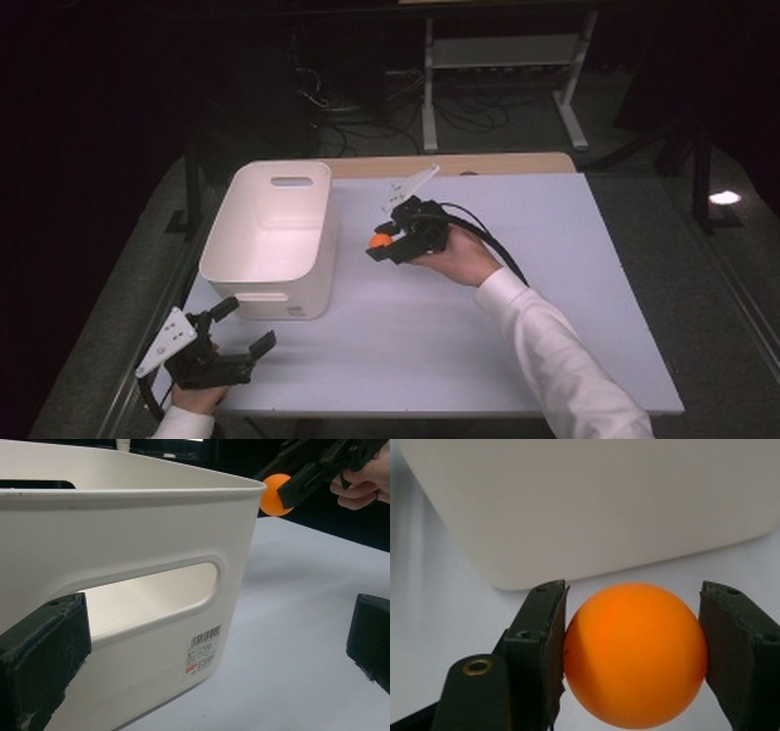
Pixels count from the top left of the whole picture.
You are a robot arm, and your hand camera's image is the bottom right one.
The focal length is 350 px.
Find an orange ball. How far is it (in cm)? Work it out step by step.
Position in the image: (633, 654)
Opposite edges: (635, 582), (635, 728)
Size in pixels = 728 - 582 = 146 px
True size ~ 3.7 cm
Distance from the camera = focal length * true size / size in pixels = 350 * 3.7 / 146 = 8.9 cm
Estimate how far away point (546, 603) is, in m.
0.088
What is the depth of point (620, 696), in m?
0.082
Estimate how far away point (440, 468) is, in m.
0.152
